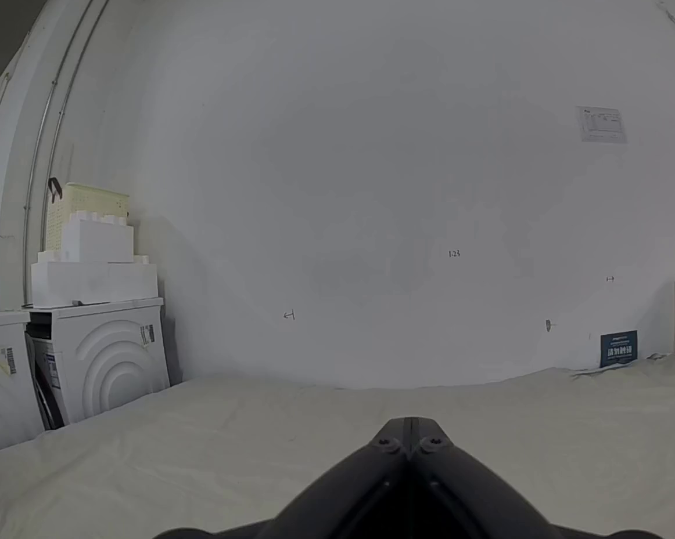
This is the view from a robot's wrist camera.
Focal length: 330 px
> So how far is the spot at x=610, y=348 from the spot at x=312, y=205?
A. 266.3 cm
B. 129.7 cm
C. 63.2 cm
B
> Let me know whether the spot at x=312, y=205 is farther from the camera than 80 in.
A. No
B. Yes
A
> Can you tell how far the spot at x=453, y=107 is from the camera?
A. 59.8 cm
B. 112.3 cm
B
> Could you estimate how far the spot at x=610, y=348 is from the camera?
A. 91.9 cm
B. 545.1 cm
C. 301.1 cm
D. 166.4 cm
A
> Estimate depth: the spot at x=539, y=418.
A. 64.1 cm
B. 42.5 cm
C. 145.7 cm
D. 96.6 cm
A
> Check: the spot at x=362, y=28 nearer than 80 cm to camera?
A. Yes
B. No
B
